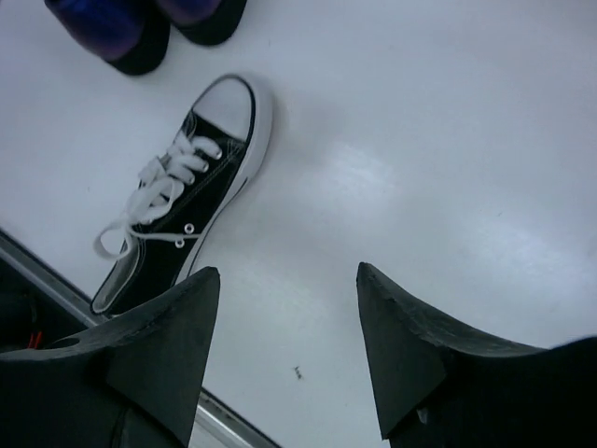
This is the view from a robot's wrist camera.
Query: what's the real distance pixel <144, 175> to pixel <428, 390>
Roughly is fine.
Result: 30 centimeters
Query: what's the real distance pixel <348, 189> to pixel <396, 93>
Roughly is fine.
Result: 10 centimeters
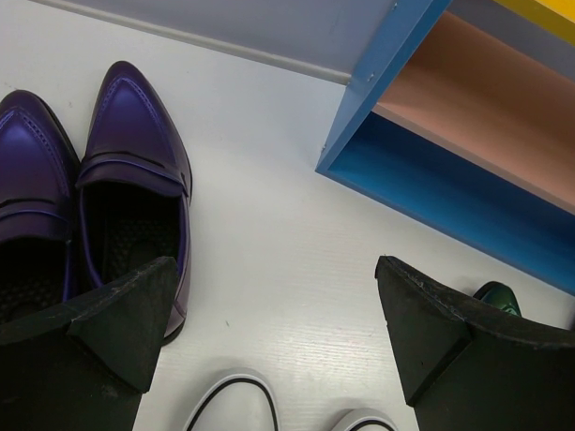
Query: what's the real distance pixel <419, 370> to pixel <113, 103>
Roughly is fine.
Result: 37 centimeters
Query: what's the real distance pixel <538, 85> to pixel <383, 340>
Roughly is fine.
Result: 35 centimeters
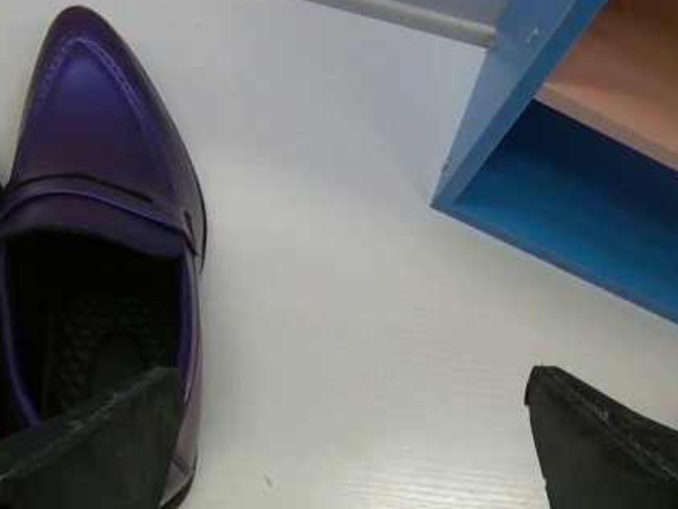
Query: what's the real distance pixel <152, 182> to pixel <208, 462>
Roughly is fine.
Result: 15 centimeters
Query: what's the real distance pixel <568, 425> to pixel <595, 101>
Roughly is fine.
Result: 26 centimeters
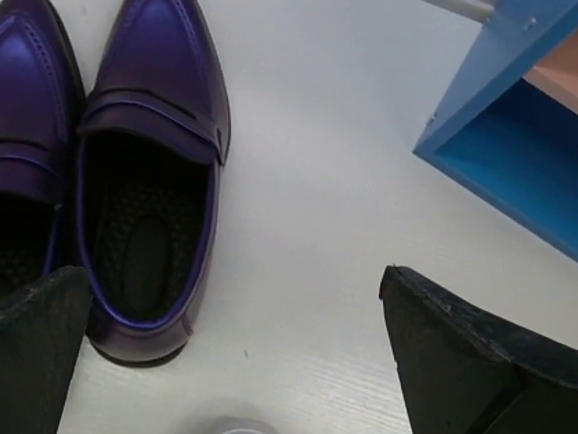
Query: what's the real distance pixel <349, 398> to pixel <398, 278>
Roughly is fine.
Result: 27 centimeters
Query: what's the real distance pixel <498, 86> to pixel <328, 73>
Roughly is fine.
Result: 15 centimeters
